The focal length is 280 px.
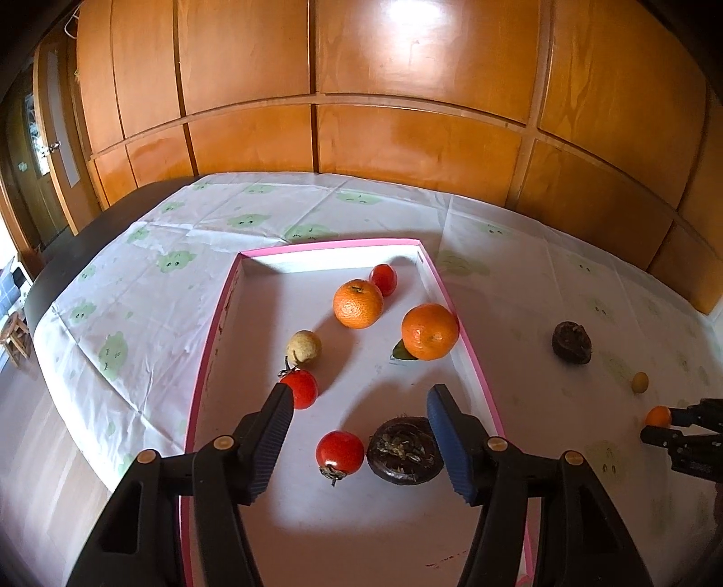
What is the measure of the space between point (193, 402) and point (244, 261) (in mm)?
157

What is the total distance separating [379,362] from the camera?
0.21 m

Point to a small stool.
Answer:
[16, 336]

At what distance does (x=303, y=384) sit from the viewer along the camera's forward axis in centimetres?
16.8

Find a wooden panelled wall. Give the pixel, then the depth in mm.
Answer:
[362,90], 360 mm

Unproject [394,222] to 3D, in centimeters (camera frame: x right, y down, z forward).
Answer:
(4.6, -12.1, 35.1)

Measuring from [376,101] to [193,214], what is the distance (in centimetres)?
36.8

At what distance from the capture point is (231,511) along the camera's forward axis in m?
0.05

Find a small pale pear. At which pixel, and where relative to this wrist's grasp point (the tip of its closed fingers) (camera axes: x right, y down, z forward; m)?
[303,346], offset (-0.038, -0.013, 0.056)

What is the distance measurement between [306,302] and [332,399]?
97 mm

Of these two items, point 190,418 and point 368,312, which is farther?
point 368,312

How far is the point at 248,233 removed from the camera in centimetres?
33.3

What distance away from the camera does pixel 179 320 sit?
0.23 meters

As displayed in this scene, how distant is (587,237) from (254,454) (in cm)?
60.0

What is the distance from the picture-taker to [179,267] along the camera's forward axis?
294 mm

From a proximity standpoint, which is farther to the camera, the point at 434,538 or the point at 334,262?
the point at 334,262

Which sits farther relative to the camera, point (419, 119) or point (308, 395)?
point (419, 119)

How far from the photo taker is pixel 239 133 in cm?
47.5

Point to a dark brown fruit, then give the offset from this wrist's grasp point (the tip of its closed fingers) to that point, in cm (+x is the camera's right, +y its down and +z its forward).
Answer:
[403,450], offset (2.5, 4.0, 0.7)

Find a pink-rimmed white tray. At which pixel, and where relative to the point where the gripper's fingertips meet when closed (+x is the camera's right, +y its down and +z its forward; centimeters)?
(442, 288), offset (6.9, -5.6, 9.2)

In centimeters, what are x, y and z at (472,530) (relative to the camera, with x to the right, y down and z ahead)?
(7.0, 13.3, 12.1)

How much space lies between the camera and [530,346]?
222mm
